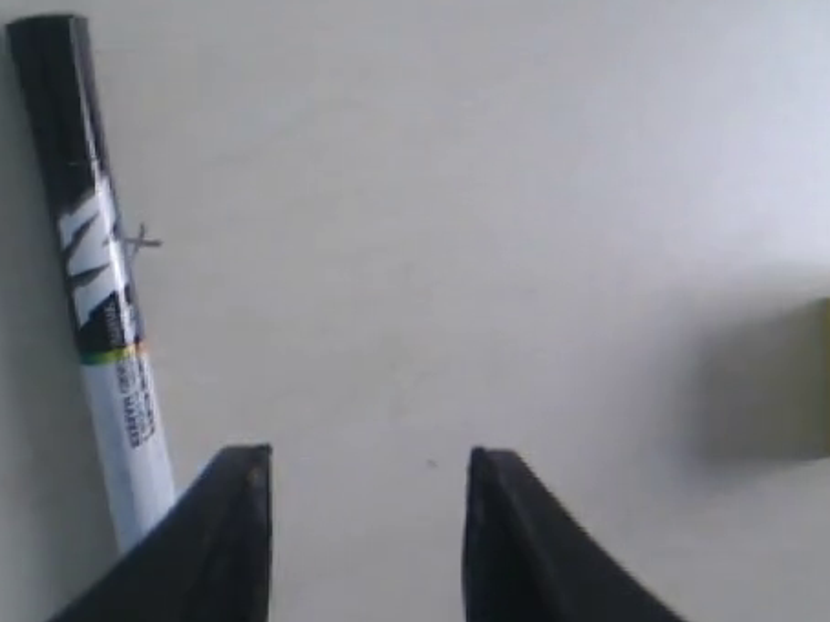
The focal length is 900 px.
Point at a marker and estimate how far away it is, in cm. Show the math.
Position in the image: (50, 42)
Endpoints: (66, 286), (131, 274)
Apparent size = sqrt((131 - 66)**2 + (286 - 274)**2) = 66 px
True size ~ 1.4 cm
Depth = focal length * true size / apparent size = 900 * 1.4 / 66 = 19.1 cm
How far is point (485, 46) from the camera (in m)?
0.26
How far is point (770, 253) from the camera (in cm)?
31.5
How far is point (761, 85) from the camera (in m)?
0.31
